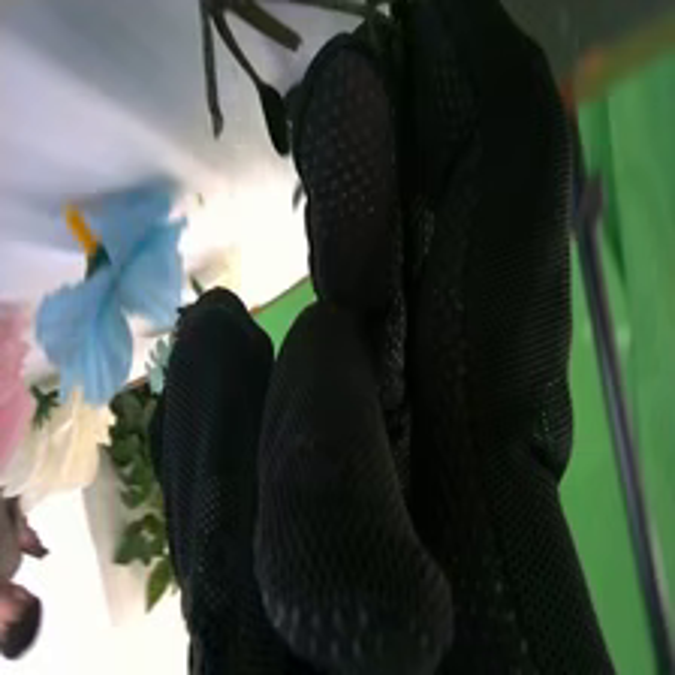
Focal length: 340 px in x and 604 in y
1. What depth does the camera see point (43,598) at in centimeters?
240.5 centimeters
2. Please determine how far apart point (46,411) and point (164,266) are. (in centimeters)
16.2 centimeters
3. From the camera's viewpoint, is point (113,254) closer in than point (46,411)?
yes
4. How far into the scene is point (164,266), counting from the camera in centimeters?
10.4 centimeters
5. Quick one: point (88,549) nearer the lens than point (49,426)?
no
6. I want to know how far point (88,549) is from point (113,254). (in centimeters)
305.7 centimeters
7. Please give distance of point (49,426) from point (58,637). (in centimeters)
311.9 centimeters
